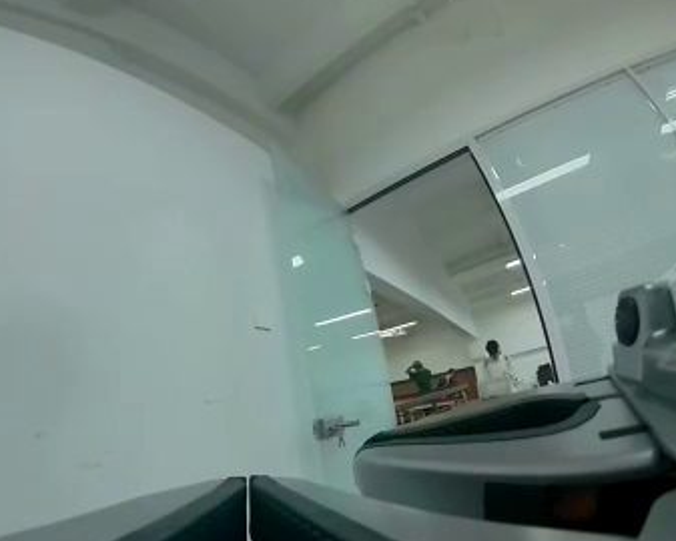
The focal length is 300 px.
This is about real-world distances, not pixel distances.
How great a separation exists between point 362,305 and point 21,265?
1580 mm

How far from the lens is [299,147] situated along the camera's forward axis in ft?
8.30

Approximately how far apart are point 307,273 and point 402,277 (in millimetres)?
2135

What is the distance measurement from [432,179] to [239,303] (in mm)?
1744

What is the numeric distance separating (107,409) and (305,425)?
0.80 meters

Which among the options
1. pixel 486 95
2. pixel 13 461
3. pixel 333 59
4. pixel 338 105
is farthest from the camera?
pixel 338 105

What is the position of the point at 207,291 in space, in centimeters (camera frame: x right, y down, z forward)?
(-43.5, 6.2, 95.8)

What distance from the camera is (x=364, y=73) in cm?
244.9

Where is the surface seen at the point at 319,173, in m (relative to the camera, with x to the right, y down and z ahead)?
(-0.118, -0.742, 2.348)

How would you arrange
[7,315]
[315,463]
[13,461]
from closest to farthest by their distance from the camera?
[13,461], [7,315], [315,463]

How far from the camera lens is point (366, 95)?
93.38 inches

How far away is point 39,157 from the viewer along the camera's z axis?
59.0 centimetres

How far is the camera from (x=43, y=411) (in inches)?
15.57

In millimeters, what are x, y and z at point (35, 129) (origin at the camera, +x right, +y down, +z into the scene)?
(-842, -490, 601)

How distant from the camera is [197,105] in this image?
168.7 cm

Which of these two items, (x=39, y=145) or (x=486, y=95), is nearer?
(x=39, y=145)

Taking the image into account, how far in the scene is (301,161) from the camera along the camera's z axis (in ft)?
8.08

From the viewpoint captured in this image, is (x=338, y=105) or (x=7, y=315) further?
(x=338, y=105)

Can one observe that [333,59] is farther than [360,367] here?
Yes

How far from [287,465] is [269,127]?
7.642ft

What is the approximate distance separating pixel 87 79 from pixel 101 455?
1304 millimetres

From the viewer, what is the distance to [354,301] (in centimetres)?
170.7

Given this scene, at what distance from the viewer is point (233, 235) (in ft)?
3.90
